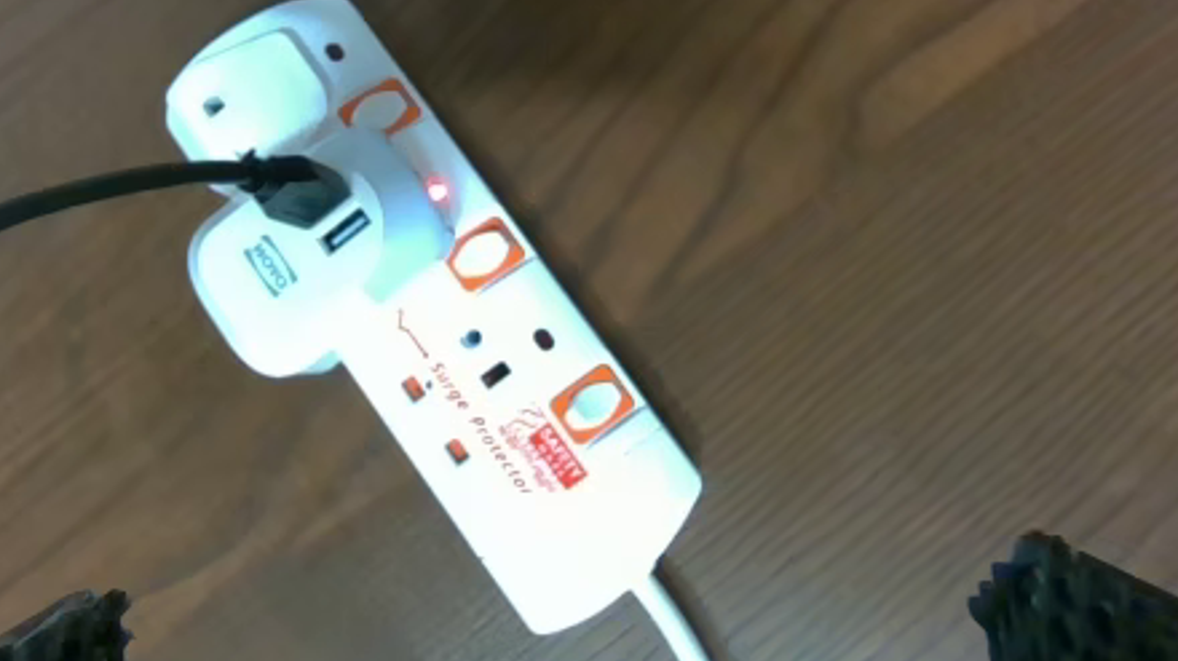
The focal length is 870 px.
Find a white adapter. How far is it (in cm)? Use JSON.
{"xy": [402, 287], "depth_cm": 23.8}
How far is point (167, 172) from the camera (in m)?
0.172
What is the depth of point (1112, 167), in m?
0.262
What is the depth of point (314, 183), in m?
0.213
